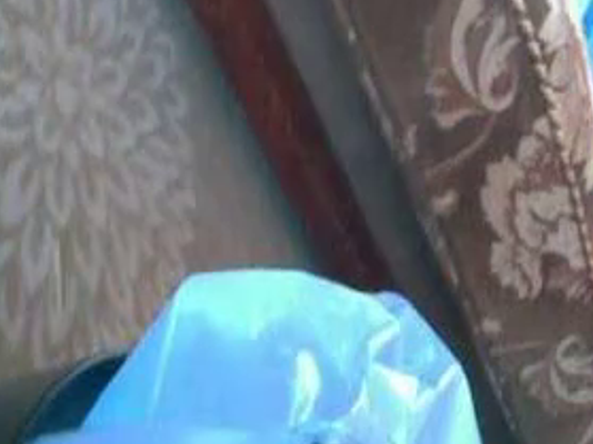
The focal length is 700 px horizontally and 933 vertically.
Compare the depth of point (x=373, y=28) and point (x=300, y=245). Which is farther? Point (x=300, y=245)
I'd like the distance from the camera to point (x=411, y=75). 0.742 m
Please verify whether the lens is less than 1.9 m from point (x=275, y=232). Yes
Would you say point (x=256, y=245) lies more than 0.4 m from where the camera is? Yes
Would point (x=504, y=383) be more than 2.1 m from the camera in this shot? No
